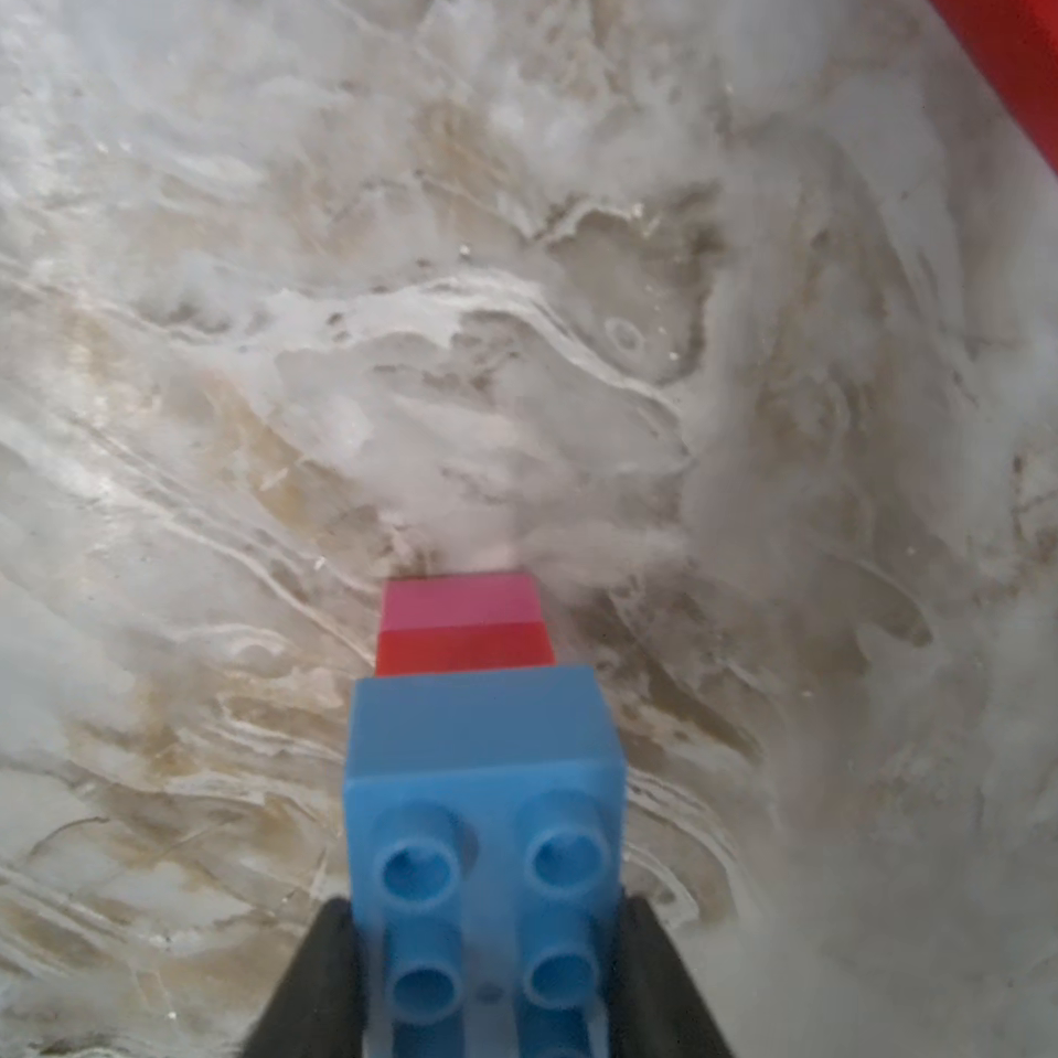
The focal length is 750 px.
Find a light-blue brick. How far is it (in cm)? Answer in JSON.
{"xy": [487, 756], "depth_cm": 8.5}
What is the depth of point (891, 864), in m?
0.212
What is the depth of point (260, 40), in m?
0.118
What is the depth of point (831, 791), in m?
0.198
